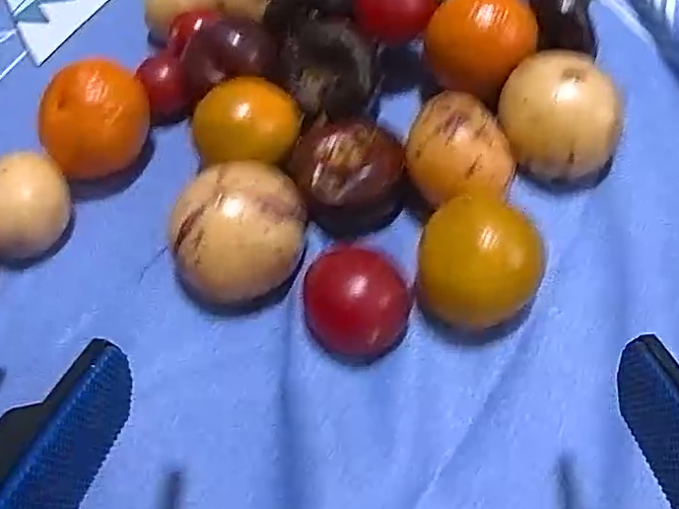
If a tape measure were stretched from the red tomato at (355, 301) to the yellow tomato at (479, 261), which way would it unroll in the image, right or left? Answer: Right
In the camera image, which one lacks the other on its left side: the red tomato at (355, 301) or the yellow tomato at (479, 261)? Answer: The red tomato
